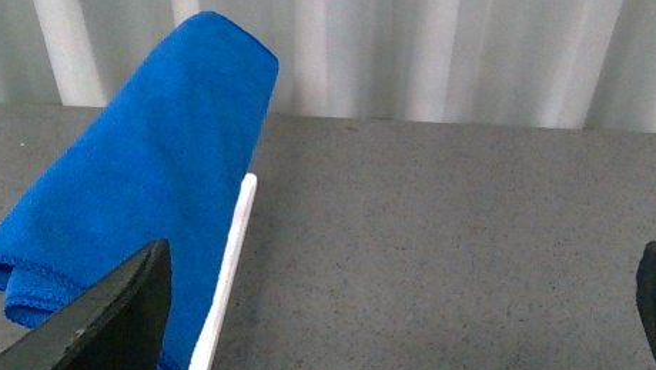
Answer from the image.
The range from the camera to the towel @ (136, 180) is 0.330 m.
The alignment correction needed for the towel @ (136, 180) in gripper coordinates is 0.131 m to the left and 0.114 m down.
